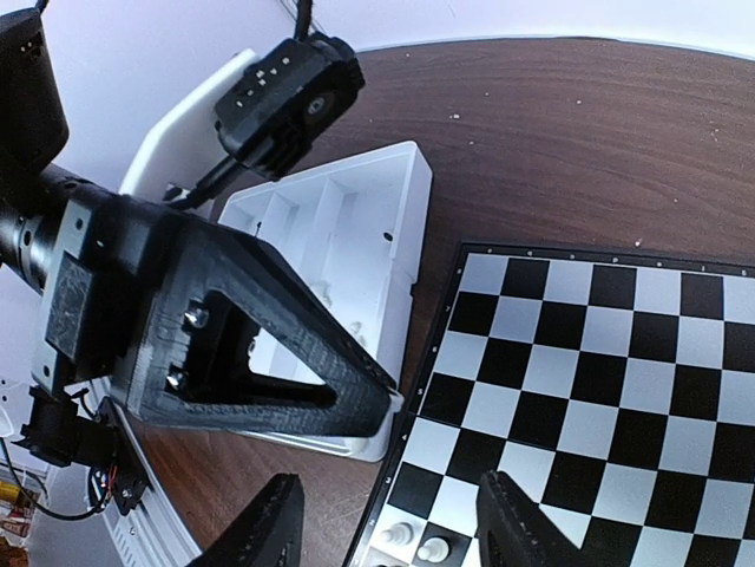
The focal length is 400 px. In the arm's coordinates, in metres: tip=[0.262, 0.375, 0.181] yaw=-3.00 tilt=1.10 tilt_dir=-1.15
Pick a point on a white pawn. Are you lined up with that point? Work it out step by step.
White pawn: pixel (437, 549)
Where the gripper would land if it went straight down: (511, 504)
Offset right in the picture: about -0.046 m
Offset up in the picture: about -0.024 m
Picture right, in the arm's axes = (cos(yaw), sin(yaw)) = (cos(-3.00), sin(-3.00)) = (-0.990, -0.141)
Picture up, in the arm's axes = (-sin(yaw), cos(yaw)) = (0.141, -0.990)
Move = offset right * picture right + offset up * picture up = -0.046 * (-0.990, -0.141) + (-0.024) * (0.141, -0.990) = (0.042, 0.030) m
New position = tip + move = (0.262, 0.375) + (0.042, 0.030) = (0.304, 0.405) m
Length of the move = sqrt(0.042^2 + 0.030^2) = 0.052 m
Lined up (within 0.02 m)? 0.052 >= 0.02, so no
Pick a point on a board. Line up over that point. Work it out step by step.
Board: pixel (591, 375)
Where the gripper would land if it went straight down: (511, 504)
Offset right in the picture: about 0.060 m
Offset up in the picture: about 0.068 m
Picture right, in the arm's axes = (cos(yaw), sin(yaw)) = (cos(-3.00), sin(-3.00)) = (-0.990, -0.141)
Picture up, in the arm's axes = (-sin(yaw), cos(yaw)) = (0.141, -0.990)
Move = offset right * picture right + offset up * picture up = 0.060 * (-0.990, -0.141) + 0.068 * (0.141, -0.990) = (-0.050, -0.076) m
New position = tip + move = (0.262, 0.375) + (-0.050, -0.076) = (0.212, 0.299) m
Length of the move = sqrt((-0.050)^2 + (-0.076)^2) = 0.091 m
Lined up before moving (within 0.02 m)? 0.091 >= 0.02, so no
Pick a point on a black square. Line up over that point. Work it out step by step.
Black square: pixel (654, 331)
Where the gripper would land if it went straight down: (511, 504)
Offset right in the picture: about 0.107 m
Offset up in the picture: about 0.085 m
Picture right, in the arm's axes = (cos(yaw), sin(yaw)) = (cos(-3.00), sin(-3.00)) = (-0.990, -0.141)
Picture up, in the arm's axes = (-sin(yaw), cos(yaw)) = (0.141, -0.990)
Move = offset right * picture right + offset up * picture up = 0.107 * (-0.990, -0.141) + 0.085 * (0.141, -0.990) = (-0.094, -0.099) m
New position = tip + move = (0.262, 0.375) + (-0.094, -0.099) = (0.168, 0.276) m
Length of the move = sqrt((-0.094)^2 + (-0.099)^2) = 0.137 m
Lined up before moving (within 0.02 m)? 0.137 >= 0.02, so no
